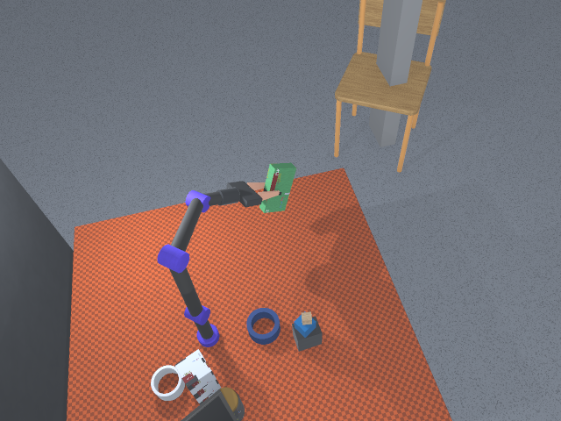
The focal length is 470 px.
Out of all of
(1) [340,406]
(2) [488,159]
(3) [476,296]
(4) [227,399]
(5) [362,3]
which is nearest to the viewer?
(4) [227,399]

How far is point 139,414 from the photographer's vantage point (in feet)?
4.588

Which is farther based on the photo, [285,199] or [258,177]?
[258,177]

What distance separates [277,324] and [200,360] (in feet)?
0.987

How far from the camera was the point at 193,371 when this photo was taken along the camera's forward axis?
4.145 feet

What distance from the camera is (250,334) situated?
4.873ft

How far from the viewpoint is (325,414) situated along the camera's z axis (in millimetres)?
1366

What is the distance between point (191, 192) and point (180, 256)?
0.336 meters

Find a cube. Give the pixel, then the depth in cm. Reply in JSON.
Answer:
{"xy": [304, 328], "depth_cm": 138.2}

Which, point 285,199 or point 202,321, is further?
point 285,199

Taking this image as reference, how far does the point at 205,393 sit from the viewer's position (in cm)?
134.2

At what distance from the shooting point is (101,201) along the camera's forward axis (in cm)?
271.2

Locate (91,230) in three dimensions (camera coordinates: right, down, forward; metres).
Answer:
(-0.735, 0.077, 1.819)

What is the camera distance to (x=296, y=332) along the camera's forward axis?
142.4cm

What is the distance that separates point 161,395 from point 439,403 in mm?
816

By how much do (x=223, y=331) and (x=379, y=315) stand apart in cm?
51.9

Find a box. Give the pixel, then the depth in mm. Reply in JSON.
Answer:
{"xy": [278, 182], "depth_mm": 1563}

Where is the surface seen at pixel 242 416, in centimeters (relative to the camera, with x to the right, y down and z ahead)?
(-11.0, 59.5, 135.4)

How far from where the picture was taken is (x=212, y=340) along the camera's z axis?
1.486m
